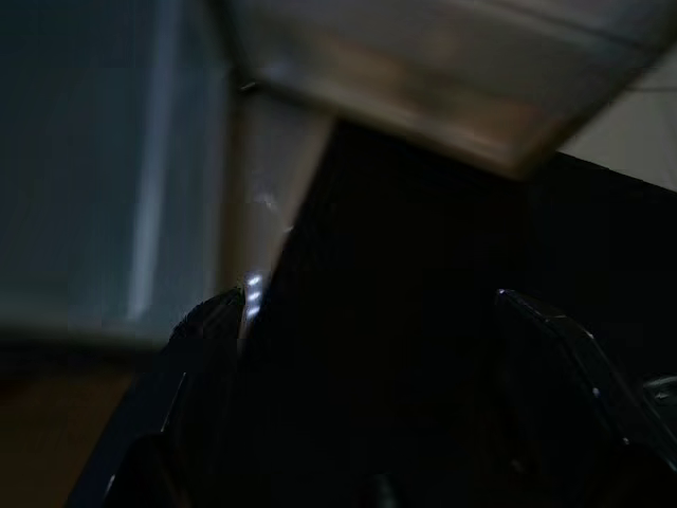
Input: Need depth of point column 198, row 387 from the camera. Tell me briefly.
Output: In camera coordinates, point column 198, row 387 has a depth of 7.3 cm.
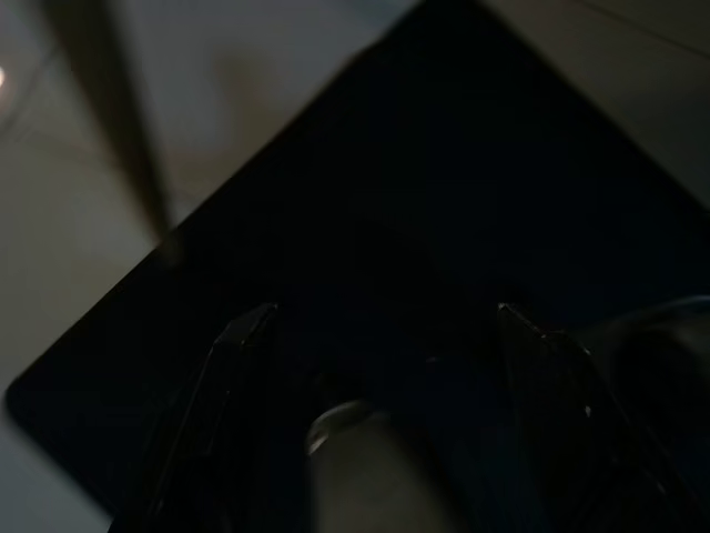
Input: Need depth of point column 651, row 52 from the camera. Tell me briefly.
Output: In camera coordinates, point column 651, row 52 has a depth of 82.5 cm.
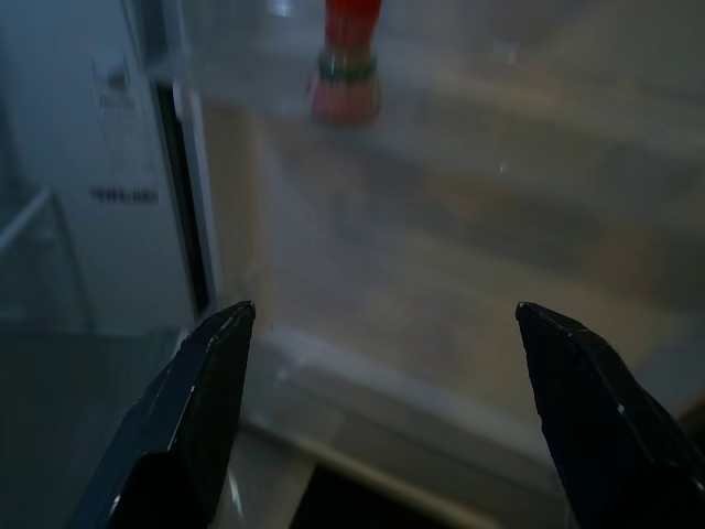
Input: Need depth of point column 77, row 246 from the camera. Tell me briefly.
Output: In camera coordinates, point column 77, row 246 has a depth of 47.9 cm.
